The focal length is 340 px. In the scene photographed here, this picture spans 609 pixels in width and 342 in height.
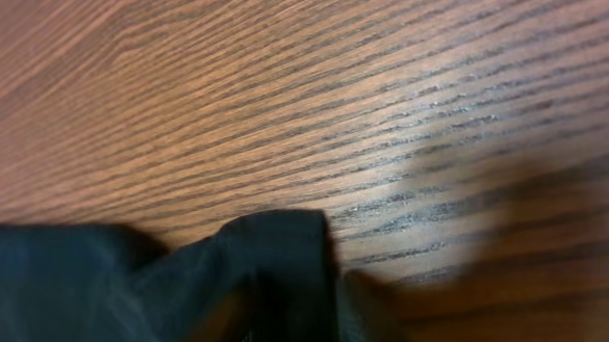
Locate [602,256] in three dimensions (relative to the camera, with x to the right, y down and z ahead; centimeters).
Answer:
(6.6, 1.9, 7.6)

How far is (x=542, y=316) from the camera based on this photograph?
8.0 centimetres

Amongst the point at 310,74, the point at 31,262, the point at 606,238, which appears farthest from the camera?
the point at 31,262

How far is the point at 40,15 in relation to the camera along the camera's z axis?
0.169m

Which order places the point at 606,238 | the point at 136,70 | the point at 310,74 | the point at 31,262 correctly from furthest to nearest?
the point at 31,262
the point at 136,70
the point at 310,74
the point at 606,238

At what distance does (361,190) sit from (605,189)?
0.055 m

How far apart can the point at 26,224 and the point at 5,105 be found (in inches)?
2.69

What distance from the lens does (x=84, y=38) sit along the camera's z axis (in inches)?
6.06

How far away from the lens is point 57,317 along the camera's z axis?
153 mm

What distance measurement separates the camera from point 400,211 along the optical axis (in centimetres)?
9.4

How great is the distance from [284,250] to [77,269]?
0.104 m

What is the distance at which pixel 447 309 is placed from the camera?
0.089m

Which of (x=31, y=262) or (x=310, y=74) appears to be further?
(x=31, y=262)

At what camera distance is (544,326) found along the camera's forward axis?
80 millimetres

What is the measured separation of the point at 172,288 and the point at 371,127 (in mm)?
90

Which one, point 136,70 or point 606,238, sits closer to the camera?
point 606,238

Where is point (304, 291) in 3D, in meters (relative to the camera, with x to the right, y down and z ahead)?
(0.000, 0.036, 0.101)

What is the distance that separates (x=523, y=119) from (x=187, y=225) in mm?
111

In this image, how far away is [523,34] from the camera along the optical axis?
0.273ft

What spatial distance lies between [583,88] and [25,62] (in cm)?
23.7

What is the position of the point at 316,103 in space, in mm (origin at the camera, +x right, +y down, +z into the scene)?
(4, -21, 105)

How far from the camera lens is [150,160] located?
0.134 m
